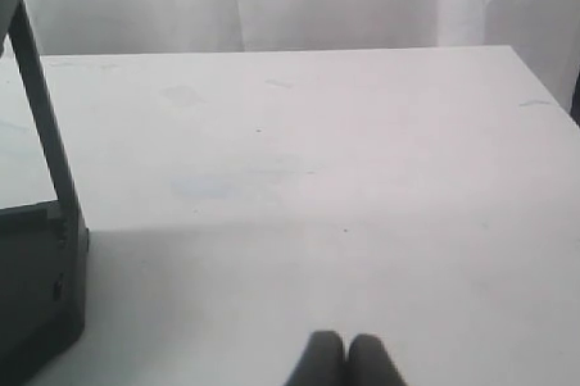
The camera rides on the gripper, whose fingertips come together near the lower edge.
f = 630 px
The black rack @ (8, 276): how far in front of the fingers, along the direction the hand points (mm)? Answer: Along the gripper's pointing direction, the black rack @ (8, 276) lies ahead of the fingertips by 236 mm.
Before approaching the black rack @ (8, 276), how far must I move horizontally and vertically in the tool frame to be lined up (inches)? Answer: The in-plane displacement from the gripper axis to the black rack @ (8, 276) amounts to 7.6 in to the left and 3.6 in down.
